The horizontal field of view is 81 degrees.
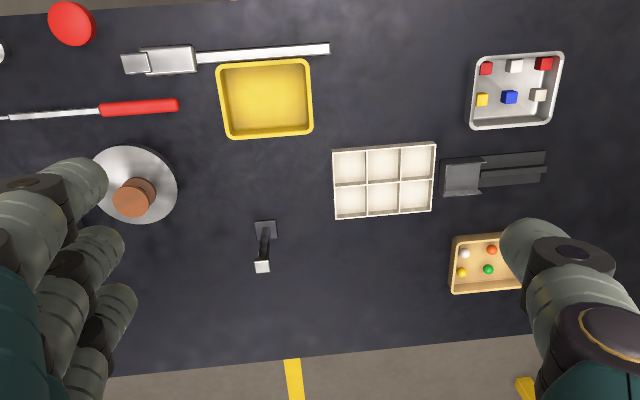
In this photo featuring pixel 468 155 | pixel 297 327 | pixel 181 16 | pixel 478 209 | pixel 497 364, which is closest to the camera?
pixel 181 16

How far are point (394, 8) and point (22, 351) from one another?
749mm

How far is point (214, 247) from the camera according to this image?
0.885 metres

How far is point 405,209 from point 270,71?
423mm

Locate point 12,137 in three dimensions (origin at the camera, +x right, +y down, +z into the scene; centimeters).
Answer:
(-60.6, -12.3, 74.0)

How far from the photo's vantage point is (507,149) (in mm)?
829

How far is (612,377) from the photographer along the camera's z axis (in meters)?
0.099

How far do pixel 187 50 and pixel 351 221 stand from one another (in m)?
0.491

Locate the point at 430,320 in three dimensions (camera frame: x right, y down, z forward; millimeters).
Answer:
(305, 333, 1038)

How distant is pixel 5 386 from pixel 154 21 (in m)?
0.741

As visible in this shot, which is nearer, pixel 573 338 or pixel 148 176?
pixel 573 338

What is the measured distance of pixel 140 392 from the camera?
228.5cm

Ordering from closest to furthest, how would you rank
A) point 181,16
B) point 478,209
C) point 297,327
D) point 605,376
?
1. point 605,376
2. point 181,16
3. point 478,209
4. point 297,327

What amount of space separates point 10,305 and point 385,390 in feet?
8.847

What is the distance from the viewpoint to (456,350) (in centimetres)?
232.4

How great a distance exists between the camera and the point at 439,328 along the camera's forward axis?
1.054 m

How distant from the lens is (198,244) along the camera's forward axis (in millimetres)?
878

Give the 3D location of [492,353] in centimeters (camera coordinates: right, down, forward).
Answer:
(108.4, 96.4, 235.9)

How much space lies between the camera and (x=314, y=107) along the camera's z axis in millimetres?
757

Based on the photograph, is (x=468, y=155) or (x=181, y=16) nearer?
(x=181, y=16)

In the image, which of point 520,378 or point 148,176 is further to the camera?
point 520,378

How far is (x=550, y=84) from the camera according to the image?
0.740m

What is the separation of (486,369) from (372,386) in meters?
0.744
